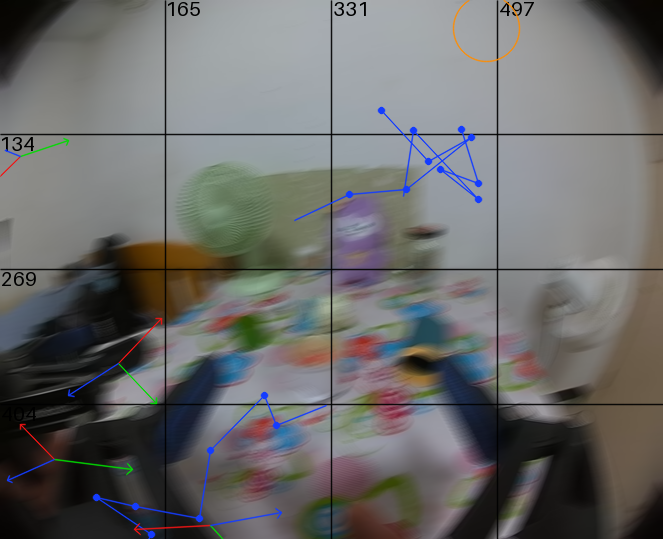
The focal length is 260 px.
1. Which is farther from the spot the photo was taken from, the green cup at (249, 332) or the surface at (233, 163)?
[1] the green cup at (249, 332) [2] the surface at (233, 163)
[2]
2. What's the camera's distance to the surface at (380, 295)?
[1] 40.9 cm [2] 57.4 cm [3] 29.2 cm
[2]
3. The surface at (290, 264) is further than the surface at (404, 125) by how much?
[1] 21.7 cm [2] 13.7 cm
[1]
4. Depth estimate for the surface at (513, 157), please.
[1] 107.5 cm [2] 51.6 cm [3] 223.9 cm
[2]
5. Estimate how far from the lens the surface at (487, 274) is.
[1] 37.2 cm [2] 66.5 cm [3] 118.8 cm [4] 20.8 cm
[2]
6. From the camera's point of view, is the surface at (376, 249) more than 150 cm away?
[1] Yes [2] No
[2]
